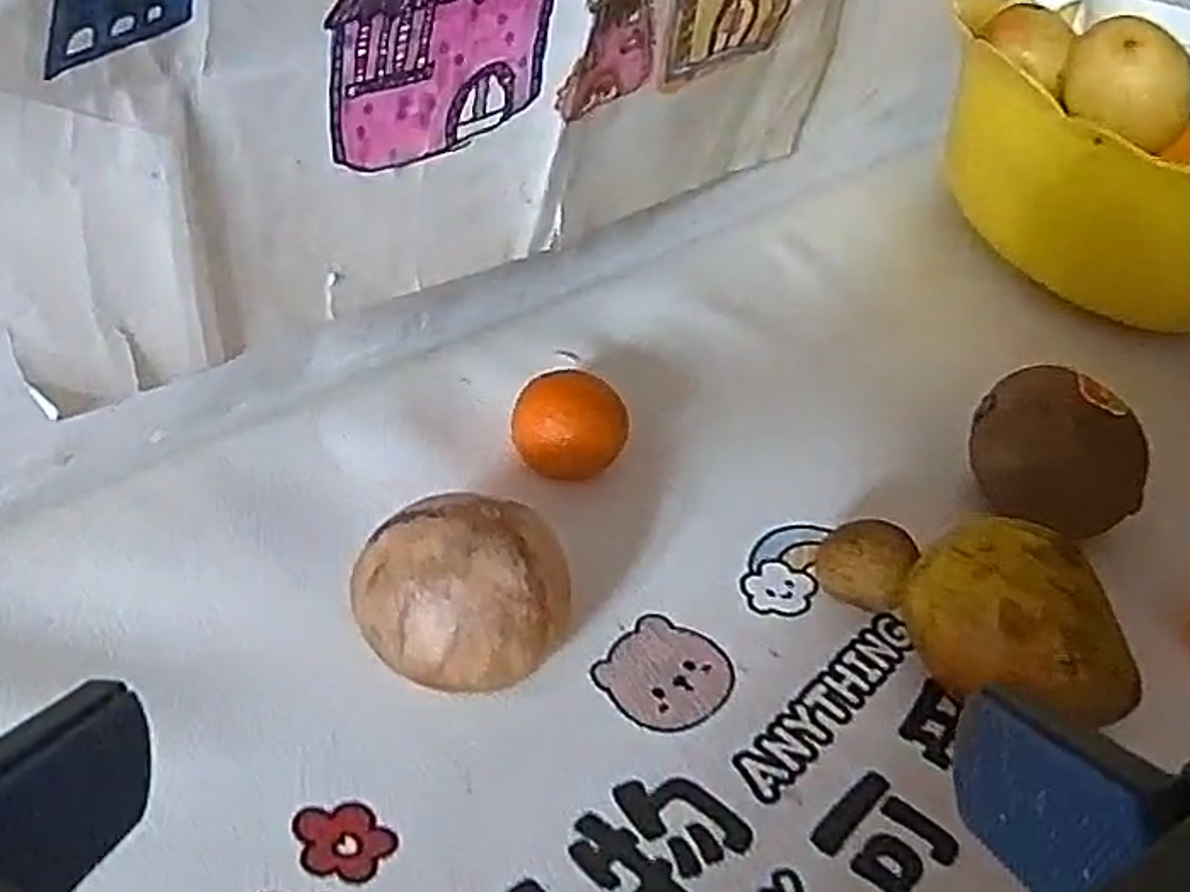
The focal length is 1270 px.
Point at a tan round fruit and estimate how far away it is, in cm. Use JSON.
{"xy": [459, 587], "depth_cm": 28.0}
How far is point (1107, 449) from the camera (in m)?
0.382
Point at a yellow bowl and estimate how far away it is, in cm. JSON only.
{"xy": [1122, 232], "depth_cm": 48.7}
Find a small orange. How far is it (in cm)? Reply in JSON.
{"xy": [563, 417], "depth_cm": 36.1}
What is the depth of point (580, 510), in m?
0.363
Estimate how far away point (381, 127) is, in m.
0.328
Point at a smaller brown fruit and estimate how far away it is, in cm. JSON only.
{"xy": [866, 556], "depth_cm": 34.5}
